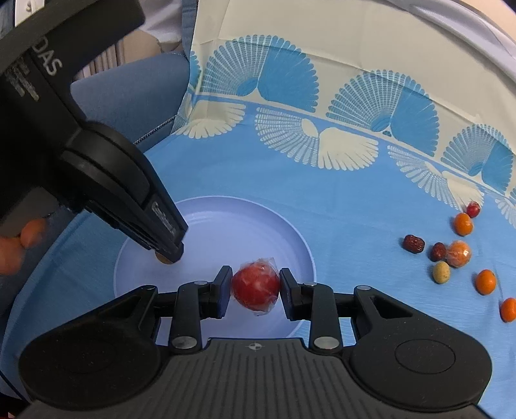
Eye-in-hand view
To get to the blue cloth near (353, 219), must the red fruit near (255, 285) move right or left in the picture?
Right

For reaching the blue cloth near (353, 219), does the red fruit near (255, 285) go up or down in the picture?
Up

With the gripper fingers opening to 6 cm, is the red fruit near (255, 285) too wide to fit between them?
No

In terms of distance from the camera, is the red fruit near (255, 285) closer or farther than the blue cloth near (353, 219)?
Closer

